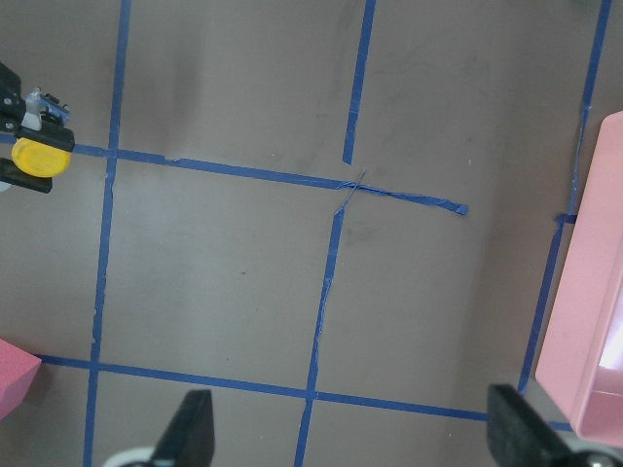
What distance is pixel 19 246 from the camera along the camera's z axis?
0.482 m

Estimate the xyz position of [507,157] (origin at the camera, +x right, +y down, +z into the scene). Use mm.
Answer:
(202, -81, 469)

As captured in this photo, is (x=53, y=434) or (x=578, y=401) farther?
(x=53, y=434)

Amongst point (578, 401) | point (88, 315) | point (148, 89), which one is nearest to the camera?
point (578, 401)

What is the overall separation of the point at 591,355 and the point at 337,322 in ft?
0.793

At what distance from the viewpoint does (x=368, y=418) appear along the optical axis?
511 mm

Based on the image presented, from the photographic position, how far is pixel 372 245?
48.2 centimetres

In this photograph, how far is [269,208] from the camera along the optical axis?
47.7 cm

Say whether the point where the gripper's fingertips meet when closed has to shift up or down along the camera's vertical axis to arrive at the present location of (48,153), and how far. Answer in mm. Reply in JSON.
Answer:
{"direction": "up", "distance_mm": 122}

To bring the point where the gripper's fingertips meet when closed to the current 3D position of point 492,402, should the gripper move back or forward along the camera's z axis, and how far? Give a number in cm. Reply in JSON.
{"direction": "back", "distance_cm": 2.0}

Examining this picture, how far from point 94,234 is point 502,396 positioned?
45.3 centimetres

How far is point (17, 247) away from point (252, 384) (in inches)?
11.58

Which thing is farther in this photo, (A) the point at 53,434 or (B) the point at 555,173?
(A) the point at 53,434

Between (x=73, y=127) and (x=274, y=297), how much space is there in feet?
0.895

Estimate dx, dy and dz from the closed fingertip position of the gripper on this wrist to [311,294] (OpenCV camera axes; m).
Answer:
(-0.014, 0.006, 0.329)

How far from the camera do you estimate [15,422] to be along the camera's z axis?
51.2cm

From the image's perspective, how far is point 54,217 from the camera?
478 millimetres

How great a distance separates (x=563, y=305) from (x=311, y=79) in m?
0.351

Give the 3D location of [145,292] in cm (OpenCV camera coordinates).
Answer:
(-18.1, 6.2, 49.0)

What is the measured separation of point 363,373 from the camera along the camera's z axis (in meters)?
0.503

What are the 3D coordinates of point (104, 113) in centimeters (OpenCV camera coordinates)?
(-21.3, -12.5, 46.2)

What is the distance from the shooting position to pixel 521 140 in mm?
466

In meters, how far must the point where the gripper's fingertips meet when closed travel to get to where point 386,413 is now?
0.385

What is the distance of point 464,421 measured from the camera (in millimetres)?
511

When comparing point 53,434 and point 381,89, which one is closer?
point 381,89

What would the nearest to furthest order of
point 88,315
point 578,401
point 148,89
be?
point 578,401
point 148,89
point 88,315

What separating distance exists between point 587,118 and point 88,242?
53.8cm
